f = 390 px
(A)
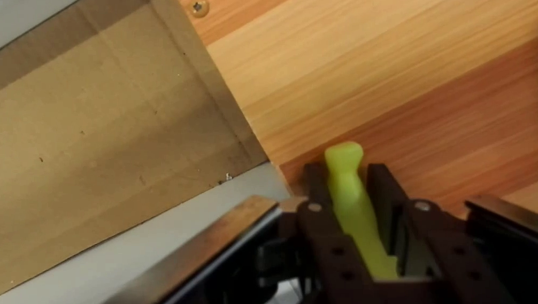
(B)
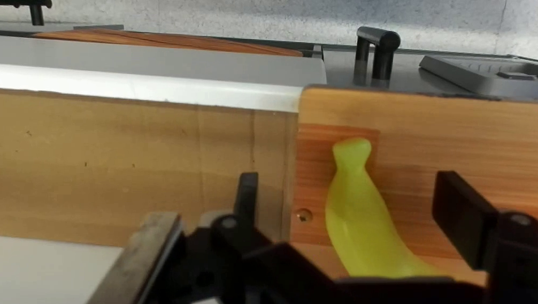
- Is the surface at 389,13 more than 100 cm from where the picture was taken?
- No
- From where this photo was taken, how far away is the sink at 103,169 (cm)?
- 30.3 cm
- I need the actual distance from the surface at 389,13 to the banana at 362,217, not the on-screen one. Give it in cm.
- 60.0 cm
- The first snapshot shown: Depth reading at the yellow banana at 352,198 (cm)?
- 15.4 cm
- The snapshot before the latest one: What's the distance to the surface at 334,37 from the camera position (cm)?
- 15.2 cm
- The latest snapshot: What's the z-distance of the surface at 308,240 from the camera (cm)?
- 18.5 cm
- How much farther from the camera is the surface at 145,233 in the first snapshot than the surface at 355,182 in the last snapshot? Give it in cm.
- 11.3 cm
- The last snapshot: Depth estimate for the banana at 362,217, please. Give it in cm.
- 16.2 cm
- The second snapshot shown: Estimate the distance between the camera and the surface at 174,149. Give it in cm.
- 28.6 cm
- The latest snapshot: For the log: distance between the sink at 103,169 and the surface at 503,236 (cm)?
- 27.3 cm
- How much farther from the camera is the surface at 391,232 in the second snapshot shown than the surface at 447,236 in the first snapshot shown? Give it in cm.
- 6.2 cm
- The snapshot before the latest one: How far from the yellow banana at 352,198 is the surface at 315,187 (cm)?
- 1.8 cm
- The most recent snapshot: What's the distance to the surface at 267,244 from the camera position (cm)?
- 10.4 cm
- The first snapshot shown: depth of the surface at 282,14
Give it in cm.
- 15.0 cm
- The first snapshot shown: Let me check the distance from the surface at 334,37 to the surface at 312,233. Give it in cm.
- 8.0 cm
